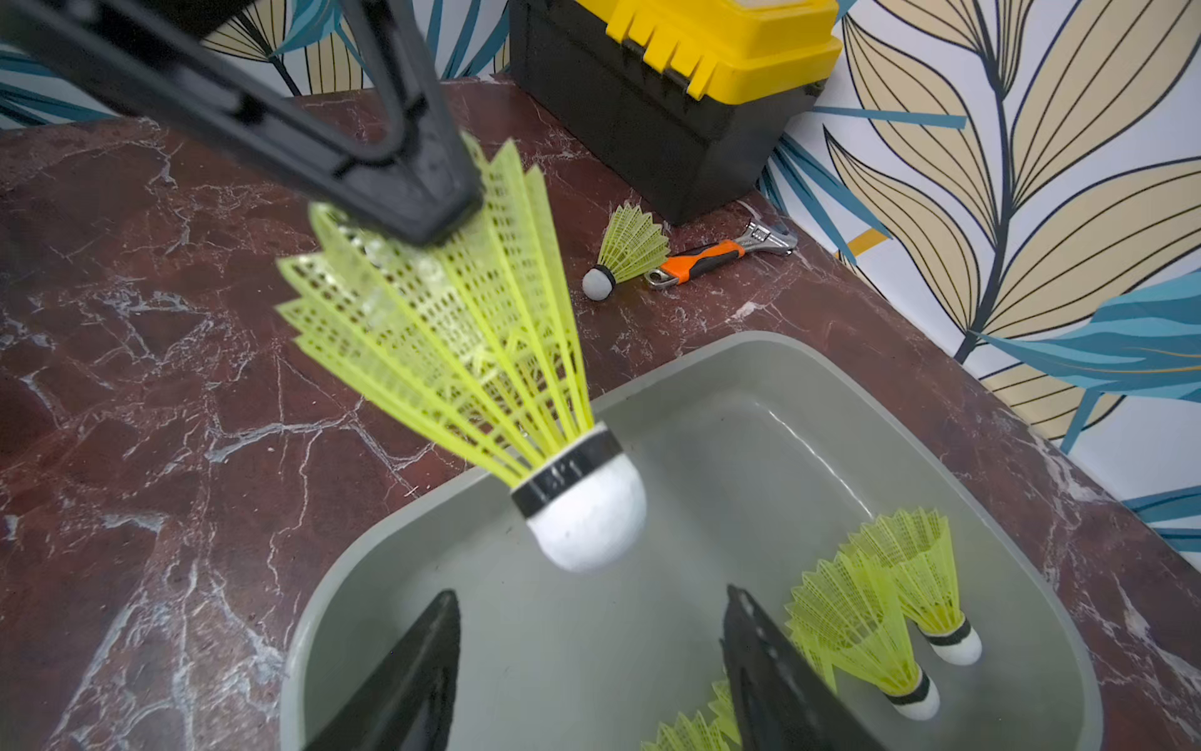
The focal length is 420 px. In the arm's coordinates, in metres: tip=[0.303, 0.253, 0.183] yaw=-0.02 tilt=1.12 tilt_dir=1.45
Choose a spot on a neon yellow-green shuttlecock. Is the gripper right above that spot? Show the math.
Neon yellow-green shuttlecock: pixel (902, 541)
Going straight down, the gripper lands at: (528, 670)
Gap right in the picture ≈ 0.242 m
Gap up in the picture ≈ 0.072 m
Picture right, in the arm's axes = (cos(yaw), sin(yaw)) = (cos(-0.02), sin(-0.02)) = (1.000, -0.020)
Picture up, in the arm's axes = (-sin(yaw), cos(yaw)) = (0.020, 1.000)
Move = gap right × picture right + gap up × picture up = 0.242 × (1.000, -0.020) + 0.072 × (0.020, 1.000) = (0.243, 0.067) m
Target = tip + move = (0.303, 0.253) + (0.243, 0.067) = (0.546, 0.320) m
Distance to move = √(0.243² + 0.067²) = 0.252 m
Lined up (within 0.02 m)? 0.252 ≥ 0.02, so no
